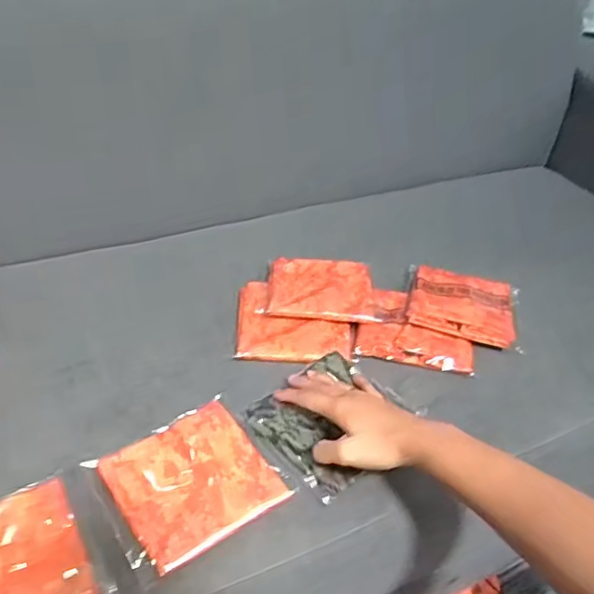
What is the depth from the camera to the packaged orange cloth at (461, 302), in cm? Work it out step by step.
Edges: (407, 298), (515, 322)
Physical size parallel to the image plane ≈ 13.3 cm
Apparent size = √((515 - 407)² + (322 - 298)²) = 111 px
Focal length ≈ 540 px
Depth = focal length × physical size / apparent size = 540 × 13.3 / 111 = 64.7 cm
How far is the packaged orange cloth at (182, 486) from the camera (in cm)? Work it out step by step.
Edges: (126, 524), (255, 445)
Physical size parallel to the image plane ≈ 13.1 cm
Apparent size = √((255 - 126)² + (524 - 445)²) = 151 px
Depth = focal length × physical size / apparent size = 540 × 13.1 / 151 = 46.8 cm
